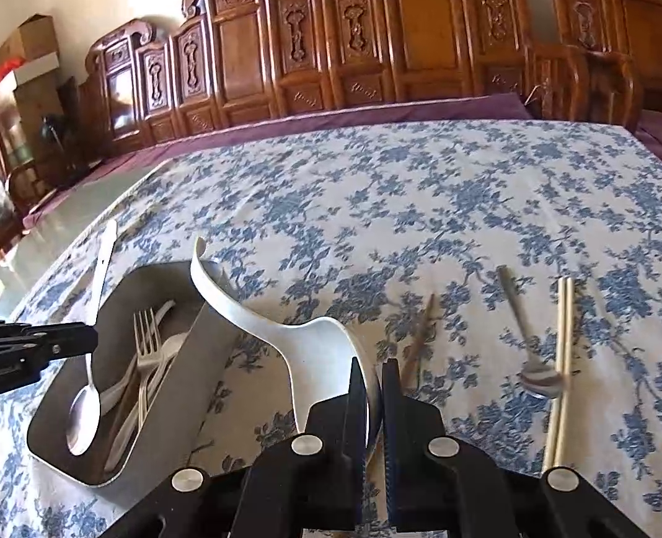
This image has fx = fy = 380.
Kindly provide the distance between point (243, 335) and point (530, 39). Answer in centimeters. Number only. 128.4
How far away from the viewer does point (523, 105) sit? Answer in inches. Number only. 38.6
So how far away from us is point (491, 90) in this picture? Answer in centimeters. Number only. 110.5
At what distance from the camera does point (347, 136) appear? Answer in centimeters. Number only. 66.7
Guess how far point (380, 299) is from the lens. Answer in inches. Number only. 12.4
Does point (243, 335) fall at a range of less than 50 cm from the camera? yes
